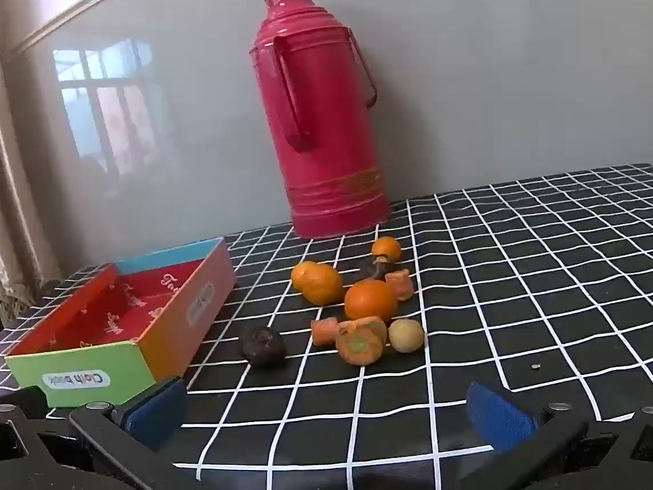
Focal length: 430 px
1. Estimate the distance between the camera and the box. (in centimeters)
28.0 centimeters
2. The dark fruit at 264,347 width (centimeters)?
3.4 centimeters
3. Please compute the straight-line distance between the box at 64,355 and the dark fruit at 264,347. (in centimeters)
15.8 centimeters
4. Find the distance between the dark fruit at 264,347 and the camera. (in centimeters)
30.7 centimeters
